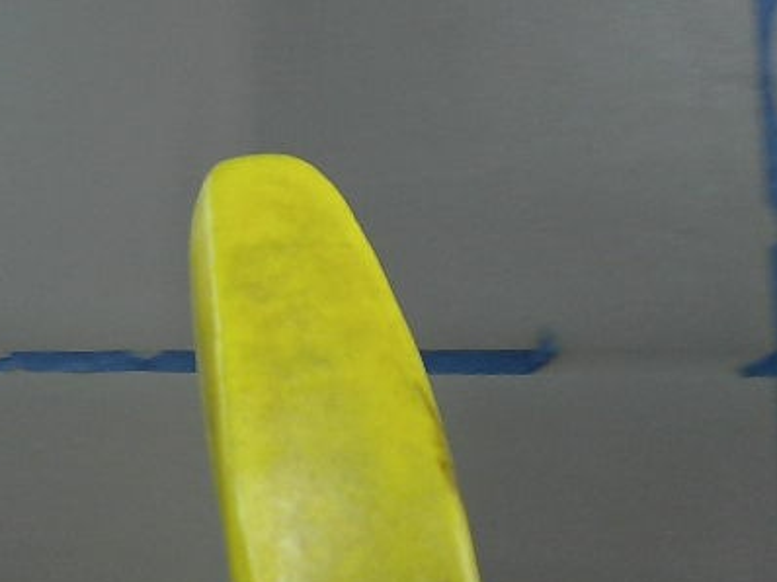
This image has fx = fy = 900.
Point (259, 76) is 0 millimetres above the work surface.
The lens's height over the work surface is 371 millimetres.
